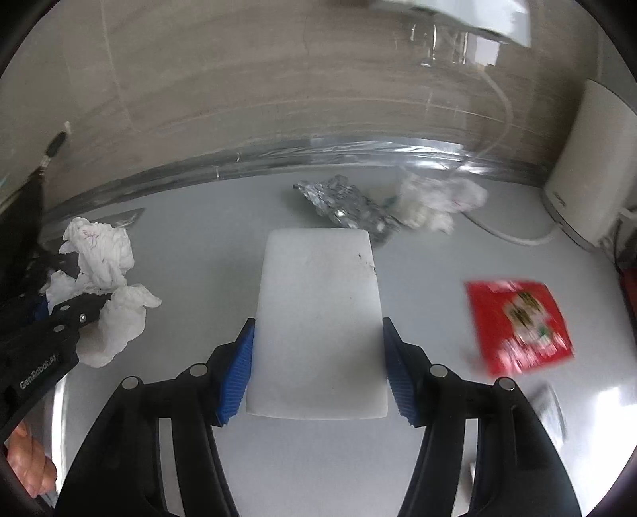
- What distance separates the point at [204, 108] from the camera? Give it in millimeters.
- 244 mm.
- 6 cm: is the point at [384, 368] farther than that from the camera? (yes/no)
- Yes.
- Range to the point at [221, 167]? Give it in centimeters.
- 30.8 cm.
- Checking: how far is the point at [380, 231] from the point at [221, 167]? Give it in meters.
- 0.237 m.
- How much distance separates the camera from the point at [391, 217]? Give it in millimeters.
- 226 mm.
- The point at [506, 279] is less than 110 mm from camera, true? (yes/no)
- No.
